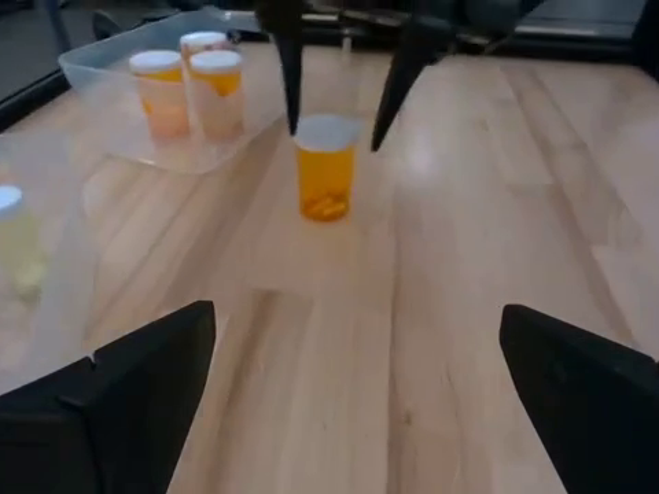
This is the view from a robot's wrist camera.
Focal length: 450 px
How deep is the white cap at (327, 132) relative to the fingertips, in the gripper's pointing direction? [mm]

220 mm

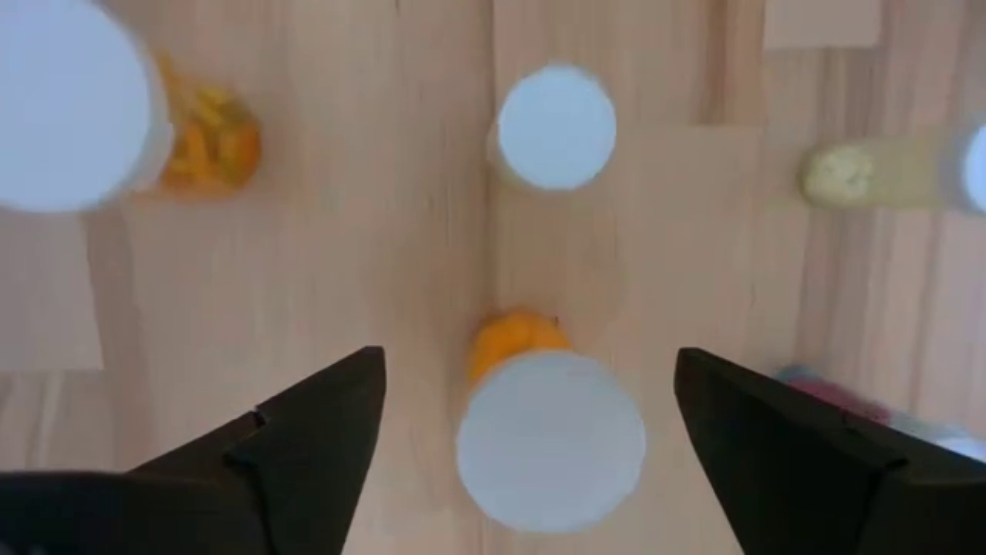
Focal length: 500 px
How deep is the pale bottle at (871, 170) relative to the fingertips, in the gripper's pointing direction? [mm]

61 mm

